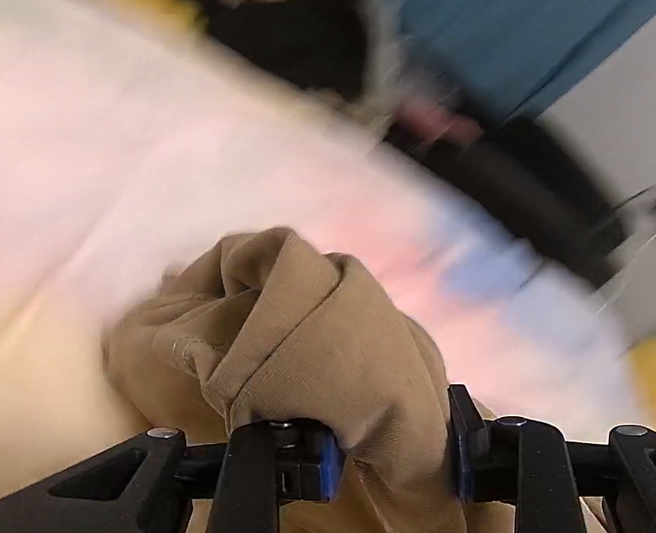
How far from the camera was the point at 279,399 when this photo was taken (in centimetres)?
11.4

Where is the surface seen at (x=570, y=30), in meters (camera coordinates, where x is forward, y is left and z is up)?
(1.497, -0.755, 0.765)

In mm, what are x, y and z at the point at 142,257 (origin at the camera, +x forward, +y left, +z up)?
(248, 88, 4)

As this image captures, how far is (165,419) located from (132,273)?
8.8cm

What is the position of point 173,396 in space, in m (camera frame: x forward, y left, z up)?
(0.167, 0.050, -0.041)

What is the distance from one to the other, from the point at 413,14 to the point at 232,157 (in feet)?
4.161

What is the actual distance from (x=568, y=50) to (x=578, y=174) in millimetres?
490

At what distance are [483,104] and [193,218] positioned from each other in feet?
4.962

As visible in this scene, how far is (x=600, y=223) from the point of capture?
1.289m

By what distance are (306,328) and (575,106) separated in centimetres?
178.7

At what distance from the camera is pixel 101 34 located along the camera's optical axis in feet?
1.075

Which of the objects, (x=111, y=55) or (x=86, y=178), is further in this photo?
(x=111, y=55)

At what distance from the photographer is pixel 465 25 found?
4.748 feet

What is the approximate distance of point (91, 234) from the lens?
0.771 feet

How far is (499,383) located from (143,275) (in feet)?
0.882

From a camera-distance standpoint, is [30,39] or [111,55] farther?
[111,55]

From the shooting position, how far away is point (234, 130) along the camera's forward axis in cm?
36.2

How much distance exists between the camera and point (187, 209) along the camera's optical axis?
0.947ft

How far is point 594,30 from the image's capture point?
59.02 inches

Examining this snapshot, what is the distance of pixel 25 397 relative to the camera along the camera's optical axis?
0.164 metres

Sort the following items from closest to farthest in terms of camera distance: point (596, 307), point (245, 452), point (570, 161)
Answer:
point (245, 452) → point (596, 307) → point (570, 161)

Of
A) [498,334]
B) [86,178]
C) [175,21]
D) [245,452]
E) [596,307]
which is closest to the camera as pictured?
[245,452]

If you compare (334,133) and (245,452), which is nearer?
(245,452)
